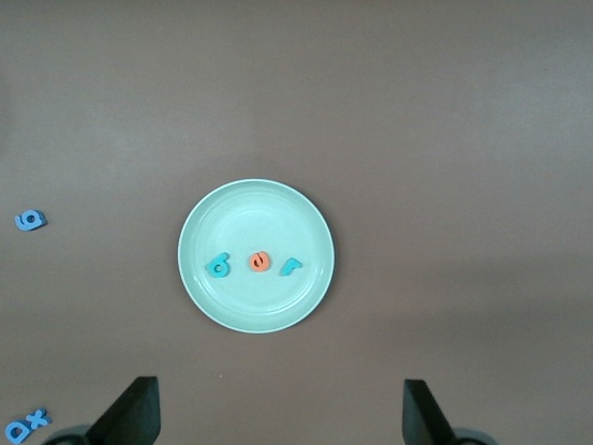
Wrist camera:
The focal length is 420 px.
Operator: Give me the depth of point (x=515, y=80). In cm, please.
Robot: 52.1 centimeters
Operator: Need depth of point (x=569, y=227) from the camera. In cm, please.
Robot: 53.3 centimeters
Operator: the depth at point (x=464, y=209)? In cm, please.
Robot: 53.7 centimeters
